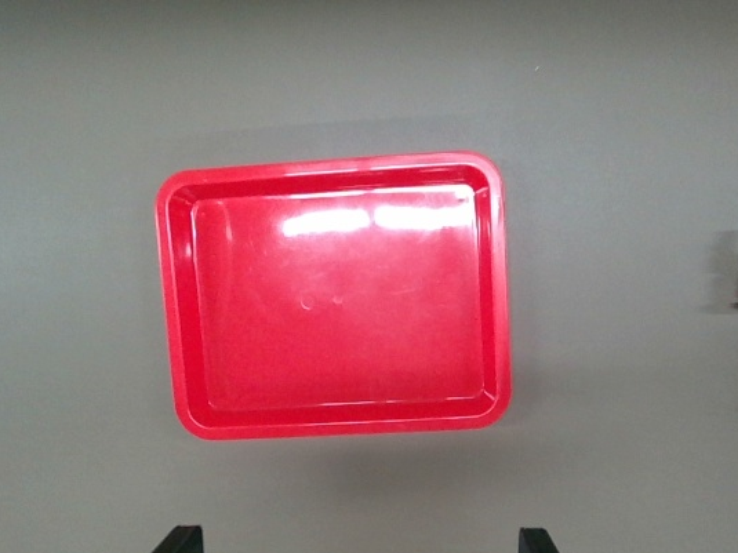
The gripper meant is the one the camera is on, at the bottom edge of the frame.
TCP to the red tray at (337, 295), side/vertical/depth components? left by 50 mm, up by 70 mm, forward by 384 mm
